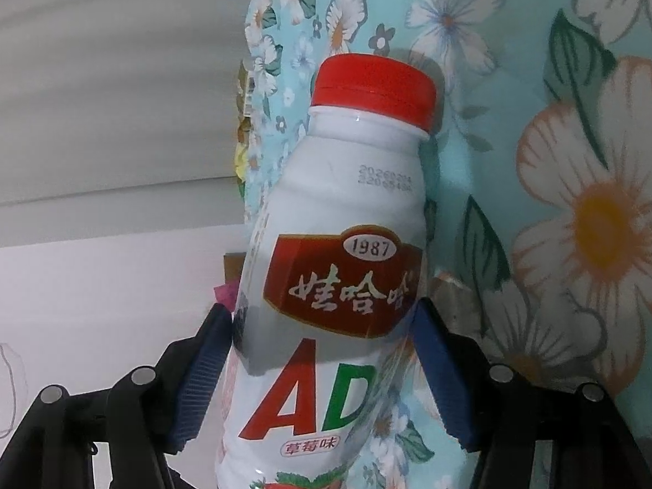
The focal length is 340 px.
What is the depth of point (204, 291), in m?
1.383
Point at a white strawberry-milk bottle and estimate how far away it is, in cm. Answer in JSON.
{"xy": [333, 261], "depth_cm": 9.1}
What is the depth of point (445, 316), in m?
0.109
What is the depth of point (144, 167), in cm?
118.2
